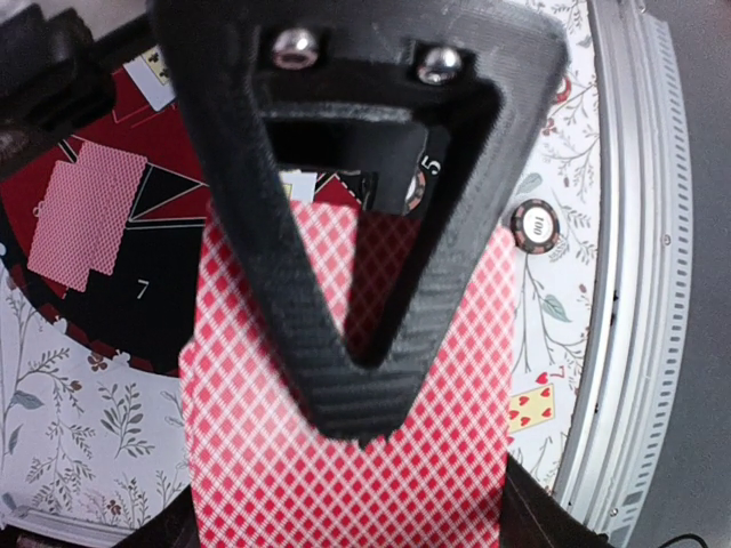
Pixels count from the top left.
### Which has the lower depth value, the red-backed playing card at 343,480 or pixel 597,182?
The red-backed playing card at 343,480.

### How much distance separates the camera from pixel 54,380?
230 mm.

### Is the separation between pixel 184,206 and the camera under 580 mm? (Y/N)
Y.

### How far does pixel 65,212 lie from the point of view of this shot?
231 mm.

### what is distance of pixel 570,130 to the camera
284 mm.

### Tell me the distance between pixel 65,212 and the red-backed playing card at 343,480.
287 mm.

